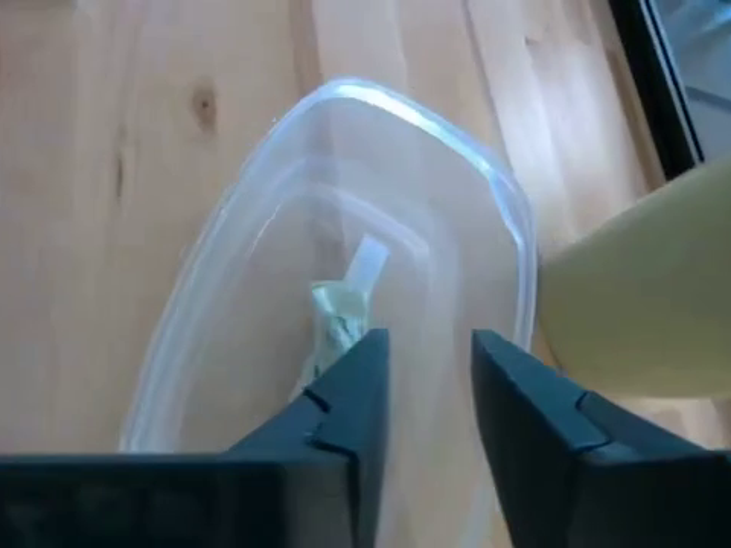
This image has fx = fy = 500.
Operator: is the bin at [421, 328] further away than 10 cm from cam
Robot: Yes
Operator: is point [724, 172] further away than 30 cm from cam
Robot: No
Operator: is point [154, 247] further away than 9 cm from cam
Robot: Yes
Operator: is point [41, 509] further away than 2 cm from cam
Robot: Yes
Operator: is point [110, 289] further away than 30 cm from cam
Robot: No
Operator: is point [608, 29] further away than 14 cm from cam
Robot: Yes
